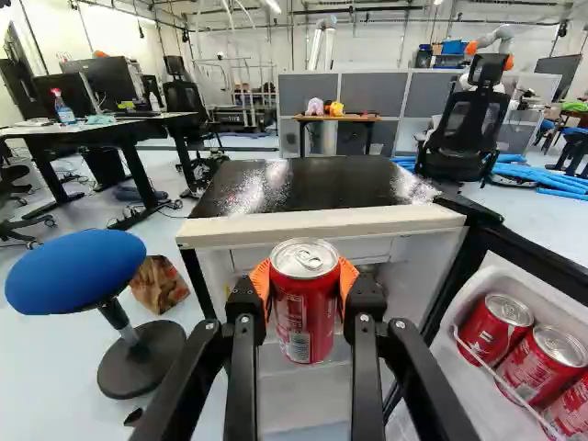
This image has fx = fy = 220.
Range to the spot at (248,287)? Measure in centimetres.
The spot at (248,287) sits about 14.8 centimetres away.
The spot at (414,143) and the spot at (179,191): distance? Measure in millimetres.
Best guess: 3164 millimetres.
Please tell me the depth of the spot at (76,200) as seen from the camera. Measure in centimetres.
It's roughly 236.1 centimetres from the lens.
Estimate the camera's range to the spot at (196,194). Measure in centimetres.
It's about 222.2 centimetres away.
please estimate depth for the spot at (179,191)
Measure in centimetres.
Estimated at 253.3 centimetres.
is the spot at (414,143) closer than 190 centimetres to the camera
no
